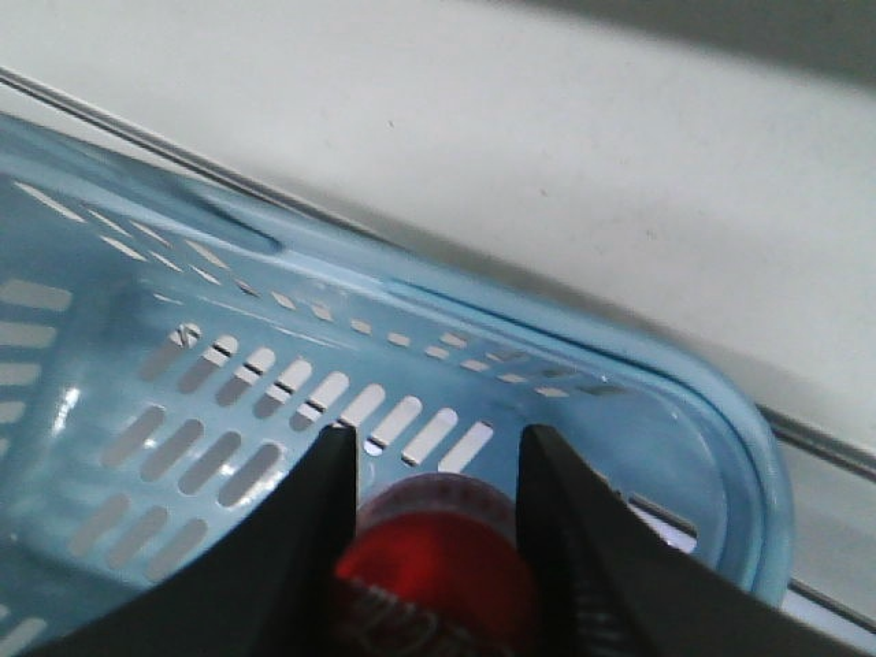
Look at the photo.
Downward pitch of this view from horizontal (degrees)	64
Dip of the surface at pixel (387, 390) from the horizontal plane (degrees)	19
